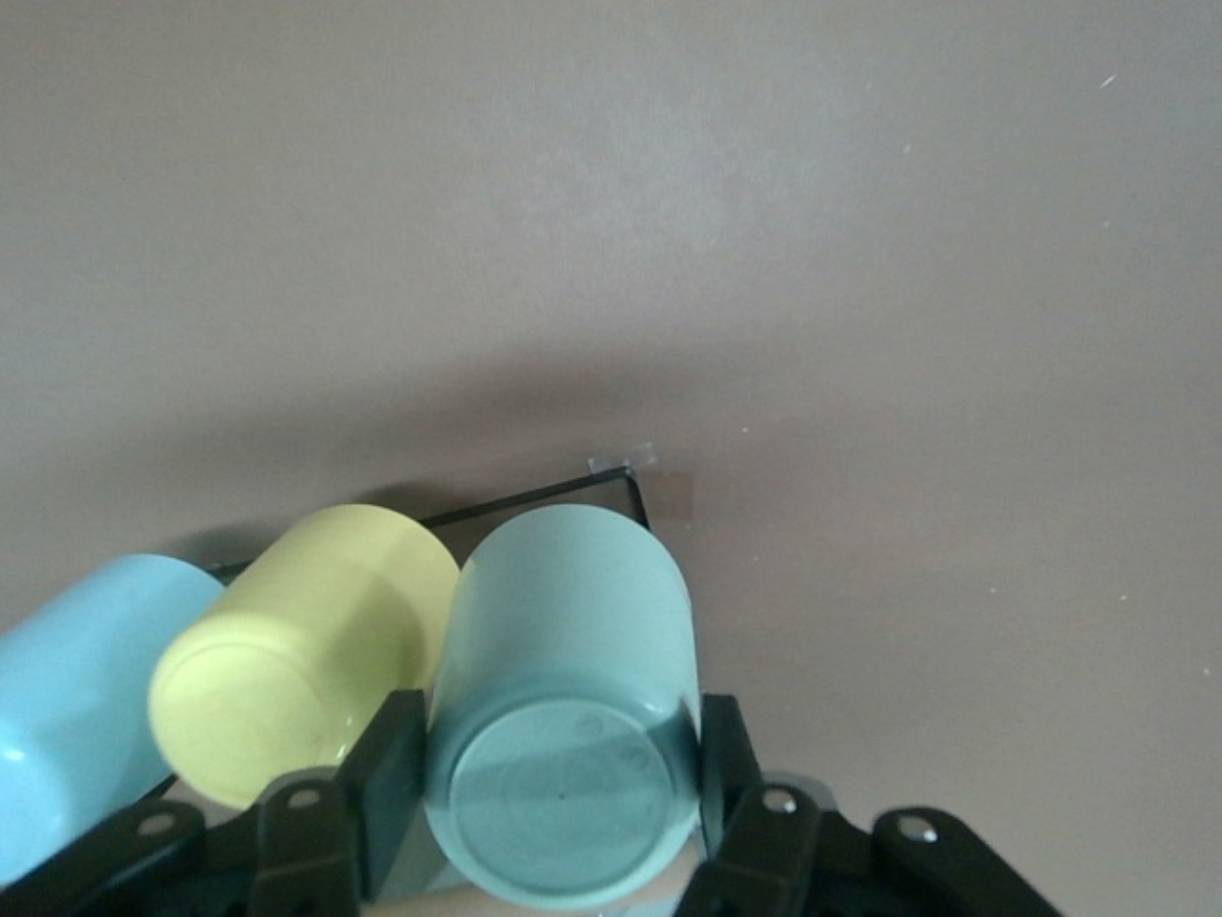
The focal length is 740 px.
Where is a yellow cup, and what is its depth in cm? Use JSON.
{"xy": [264, 692], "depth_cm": 18.0}
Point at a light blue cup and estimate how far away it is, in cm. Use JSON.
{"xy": [566, 698], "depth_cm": 13.3}
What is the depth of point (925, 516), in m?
0.348
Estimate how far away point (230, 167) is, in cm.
30.0
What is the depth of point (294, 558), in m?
0.212
